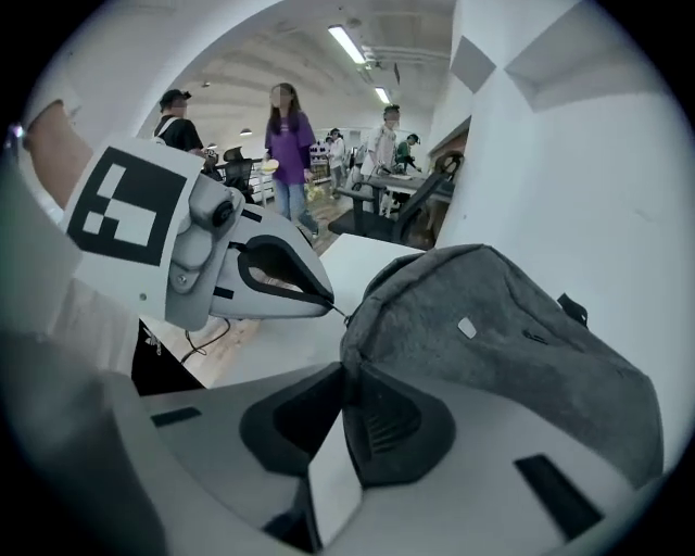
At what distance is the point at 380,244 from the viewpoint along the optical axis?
1.126 feet

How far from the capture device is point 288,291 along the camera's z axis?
131 mm

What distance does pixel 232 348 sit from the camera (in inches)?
35.31

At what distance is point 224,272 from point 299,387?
8.9 centimetres

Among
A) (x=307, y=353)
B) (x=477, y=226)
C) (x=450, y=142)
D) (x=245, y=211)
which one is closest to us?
(x=245, y=211)

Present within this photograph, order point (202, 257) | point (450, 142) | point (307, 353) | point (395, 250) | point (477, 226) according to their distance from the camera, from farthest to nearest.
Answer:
point (450, 142) > point (477, 226) > point (395, 250) > point (307, 353) > point (202, 257)

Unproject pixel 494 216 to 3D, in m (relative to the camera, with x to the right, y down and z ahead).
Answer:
(0.658, -0.295, 0.573)

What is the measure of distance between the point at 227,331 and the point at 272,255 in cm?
120.7

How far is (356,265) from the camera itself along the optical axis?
0.967ft

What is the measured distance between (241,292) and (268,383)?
67 mm

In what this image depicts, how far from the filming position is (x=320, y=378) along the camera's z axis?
0.081 metres

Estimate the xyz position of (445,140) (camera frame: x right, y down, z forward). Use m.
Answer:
(1.409, -2.069, 1.757)

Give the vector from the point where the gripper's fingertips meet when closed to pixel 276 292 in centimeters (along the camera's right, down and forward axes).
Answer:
(-5.1, -4.4, 1.7)

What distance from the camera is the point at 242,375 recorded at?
0.138 m

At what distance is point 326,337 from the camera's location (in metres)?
0.182

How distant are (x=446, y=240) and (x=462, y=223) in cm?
22.2

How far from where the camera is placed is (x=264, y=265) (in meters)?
0.156

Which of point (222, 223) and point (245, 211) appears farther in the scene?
point (245, 211)

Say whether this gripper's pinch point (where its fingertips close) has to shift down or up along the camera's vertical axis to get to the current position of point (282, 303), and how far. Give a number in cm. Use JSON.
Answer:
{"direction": "up", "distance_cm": 3.6}

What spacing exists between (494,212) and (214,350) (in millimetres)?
1760

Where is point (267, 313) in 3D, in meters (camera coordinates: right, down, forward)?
(-0.062, 0.024, 0.116)

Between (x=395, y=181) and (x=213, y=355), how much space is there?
2.055 metres

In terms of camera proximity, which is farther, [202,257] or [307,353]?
[307,353]

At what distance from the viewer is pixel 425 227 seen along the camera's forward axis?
2417 mm

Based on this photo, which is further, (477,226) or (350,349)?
(477,226)

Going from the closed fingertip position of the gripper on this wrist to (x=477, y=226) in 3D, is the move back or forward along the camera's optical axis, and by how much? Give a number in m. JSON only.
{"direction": "forward", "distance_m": 0.535}

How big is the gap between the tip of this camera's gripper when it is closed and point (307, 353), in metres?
0.076
